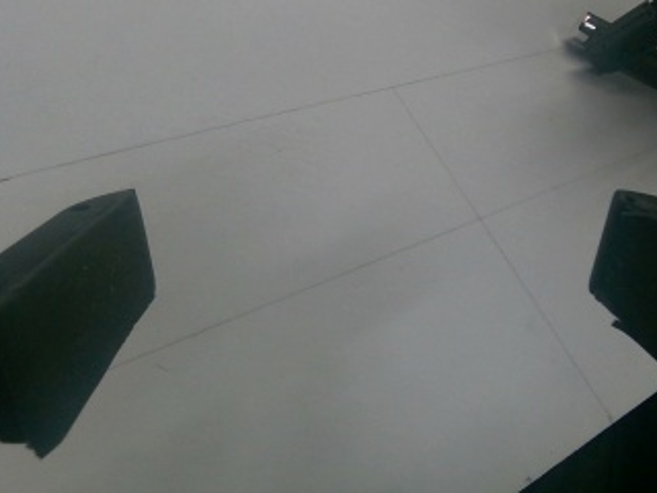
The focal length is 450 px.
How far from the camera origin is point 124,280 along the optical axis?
78 millimetres

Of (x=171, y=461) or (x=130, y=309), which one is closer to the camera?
(x=130, y=309)

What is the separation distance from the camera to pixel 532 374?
193mm

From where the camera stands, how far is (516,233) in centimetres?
22.5

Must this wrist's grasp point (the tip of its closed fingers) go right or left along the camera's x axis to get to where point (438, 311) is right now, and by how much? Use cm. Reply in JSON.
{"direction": "right", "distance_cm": 4.1}

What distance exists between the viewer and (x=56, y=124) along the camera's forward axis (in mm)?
206

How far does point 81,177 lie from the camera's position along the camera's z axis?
0.20 meters

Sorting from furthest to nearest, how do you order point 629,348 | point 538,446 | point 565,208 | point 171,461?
point 565,208 > point 629,348 > point 538,446 > point 171,461

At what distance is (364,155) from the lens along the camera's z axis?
230 millimetres

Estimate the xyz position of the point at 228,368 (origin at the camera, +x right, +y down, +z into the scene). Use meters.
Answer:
(-0.038, 0.047, 0.171)

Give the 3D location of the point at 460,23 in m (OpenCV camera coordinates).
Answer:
(0.089, -0.149, 0.294)

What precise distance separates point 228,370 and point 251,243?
5.5 cm

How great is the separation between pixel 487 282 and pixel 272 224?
0.10 metres

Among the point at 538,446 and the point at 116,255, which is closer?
the point at 116,255

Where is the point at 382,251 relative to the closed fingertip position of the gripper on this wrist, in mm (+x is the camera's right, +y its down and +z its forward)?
(17, 7, 99)

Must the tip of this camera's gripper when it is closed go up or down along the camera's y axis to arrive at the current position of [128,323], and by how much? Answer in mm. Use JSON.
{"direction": "down", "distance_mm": 18}

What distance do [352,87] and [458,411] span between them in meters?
0.18

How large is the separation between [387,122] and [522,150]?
81 mm

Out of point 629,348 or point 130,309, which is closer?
point 130,309

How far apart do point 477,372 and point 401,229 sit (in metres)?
0.07

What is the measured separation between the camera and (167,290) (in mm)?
181

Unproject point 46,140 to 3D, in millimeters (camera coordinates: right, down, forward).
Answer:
(-125, -47, 201)

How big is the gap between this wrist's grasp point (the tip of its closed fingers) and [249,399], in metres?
0.09

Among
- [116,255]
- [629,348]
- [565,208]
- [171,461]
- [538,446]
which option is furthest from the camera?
[565,208]

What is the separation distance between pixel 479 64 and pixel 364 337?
19.7 centimetres

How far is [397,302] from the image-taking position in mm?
196

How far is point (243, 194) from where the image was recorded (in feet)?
0.68
